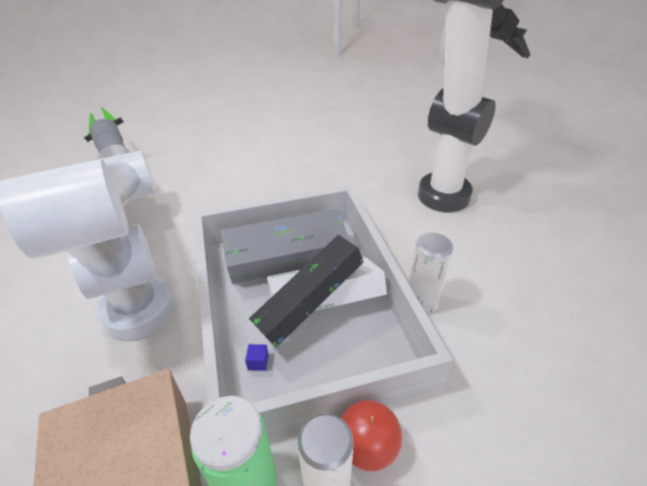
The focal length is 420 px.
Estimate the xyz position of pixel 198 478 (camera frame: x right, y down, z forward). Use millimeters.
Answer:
(-143, 270, 480)

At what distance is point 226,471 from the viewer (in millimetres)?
382

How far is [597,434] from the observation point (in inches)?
20.69

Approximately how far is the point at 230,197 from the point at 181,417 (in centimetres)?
52.3

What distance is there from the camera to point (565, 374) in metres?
0.588

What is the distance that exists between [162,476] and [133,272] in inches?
10.62

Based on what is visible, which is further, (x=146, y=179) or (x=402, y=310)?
(x=146, y=179)

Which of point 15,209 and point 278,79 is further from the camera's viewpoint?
point 278,79

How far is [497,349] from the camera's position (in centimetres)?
61.9

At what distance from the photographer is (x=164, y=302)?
651 mm

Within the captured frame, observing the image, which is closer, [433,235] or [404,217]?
[433,235]

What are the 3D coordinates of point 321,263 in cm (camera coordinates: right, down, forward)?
(-0.2, 3.0, 59.7)

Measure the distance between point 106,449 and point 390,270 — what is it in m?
0.426

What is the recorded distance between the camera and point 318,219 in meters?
0.715

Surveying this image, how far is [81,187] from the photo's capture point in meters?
0.409

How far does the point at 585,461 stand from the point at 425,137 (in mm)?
806

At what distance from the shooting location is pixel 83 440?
443 mm
